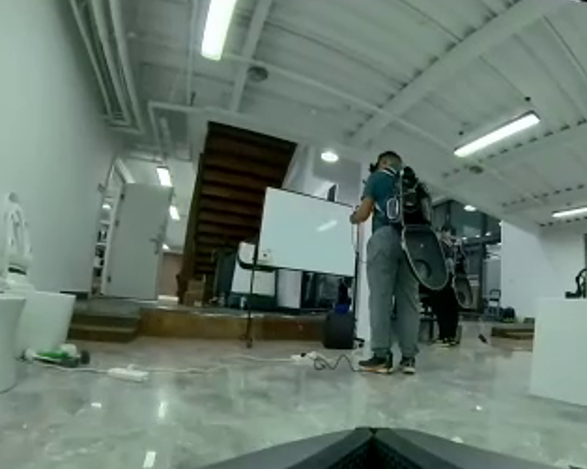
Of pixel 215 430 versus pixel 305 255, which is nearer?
pixel 215 430

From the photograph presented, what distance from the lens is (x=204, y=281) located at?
4.46 meters

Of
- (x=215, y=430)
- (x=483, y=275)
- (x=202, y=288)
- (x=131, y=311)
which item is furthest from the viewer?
(x=483, y=275)

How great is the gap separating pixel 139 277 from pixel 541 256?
819.2cm

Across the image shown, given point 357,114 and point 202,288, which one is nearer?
point 357,114

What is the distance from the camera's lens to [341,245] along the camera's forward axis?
326.8cm

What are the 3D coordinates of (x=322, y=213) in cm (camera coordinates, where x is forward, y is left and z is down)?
(328.7, -32.5, -24.1)

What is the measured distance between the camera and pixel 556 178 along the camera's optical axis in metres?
3.44

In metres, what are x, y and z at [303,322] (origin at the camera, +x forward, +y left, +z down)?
(3.228, -0.095, 1.023)

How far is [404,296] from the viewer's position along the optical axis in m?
1.83

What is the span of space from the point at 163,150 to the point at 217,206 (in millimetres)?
1189

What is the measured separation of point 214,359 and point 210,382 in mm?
573

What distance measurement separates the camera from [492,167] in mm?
3520

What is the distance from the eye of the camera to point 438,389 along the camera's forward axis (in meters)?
1.25

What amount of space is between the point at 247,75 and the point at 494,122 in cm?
285.8

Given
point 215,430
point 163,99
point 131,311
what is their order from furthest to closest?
1. point 163,99
2. point 131,311
3. point 215,430

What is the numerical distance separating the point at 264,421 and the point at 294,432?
142 mm

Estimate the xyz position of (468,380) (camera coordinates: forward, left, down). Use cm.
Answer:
(138.6, -108.4, 91.1)

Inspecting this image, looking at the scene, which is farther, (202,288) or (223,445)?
(202,288)

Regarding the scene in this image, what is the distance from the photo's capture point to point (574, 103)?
206.9 centimetres

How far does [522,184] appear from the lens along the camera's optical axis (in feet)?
12.98

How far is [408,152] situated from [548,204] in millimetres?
3035

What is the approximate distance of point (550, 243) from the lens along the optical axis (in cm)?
479.0
